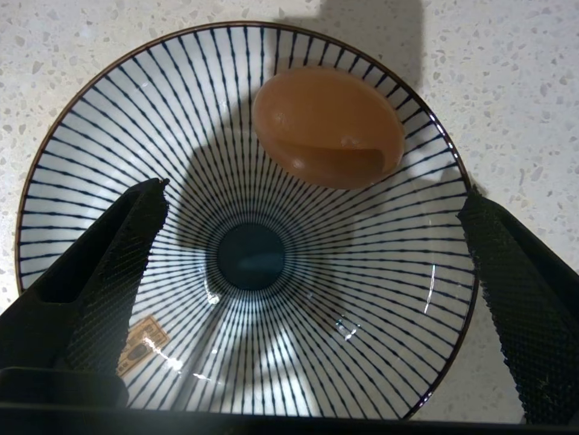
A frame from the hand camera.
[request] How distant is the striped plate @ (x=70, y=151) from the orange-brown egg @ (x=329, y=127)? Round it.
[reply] Approx. 10 centimetres
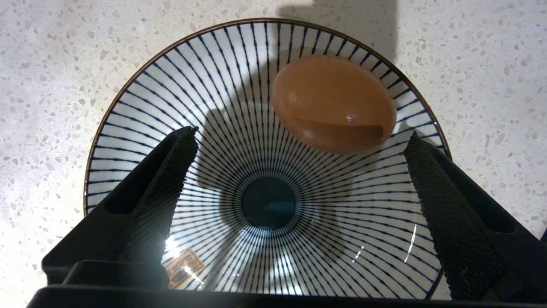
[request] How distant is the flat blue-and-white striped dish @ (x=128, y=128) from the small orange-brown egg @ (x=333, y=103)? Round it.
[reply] Approx. 10 centimetres
